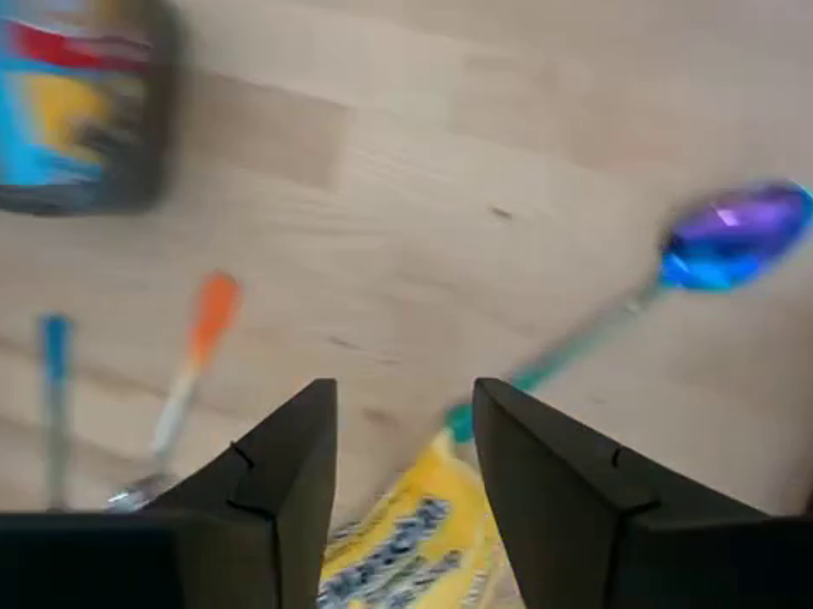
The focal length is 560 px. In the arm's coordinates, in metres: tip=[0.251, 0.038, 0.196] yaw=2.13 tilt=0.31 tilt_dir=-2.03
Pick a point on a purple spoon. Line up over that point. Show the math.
Purple spoon: pixel (726, 236)
Spot straight below the gripper: (431, 305)
Error right in the image ≈ 0.145 m
Error up in the image ≈ 0.038 m
Image right, in the arm's axes = (cos(yaw), sin(yaw)) = (cos(2.13), sin(2.13)) = (-0.531, 0.848)
Image up, in the arm's axes = (-sin(yaw), cos(yaw)) = (-0.848, -0.531)
Move = error right * image right + error up * image up = 0.145 * (-0.531, 0.848) + 0.038 * (-0.848, -0.531) = (-0.109, 0.103) m
Goal = tip + move = (0.251, 0.038) + (-0.109, 0.103) = (0.142, 0.141) m
Length of the move = sqrt((-0.109)^2 + 0.103^2) = 0.150 m
Already lined up (within 0.02 m)? 0.150 >= 0.02, so no
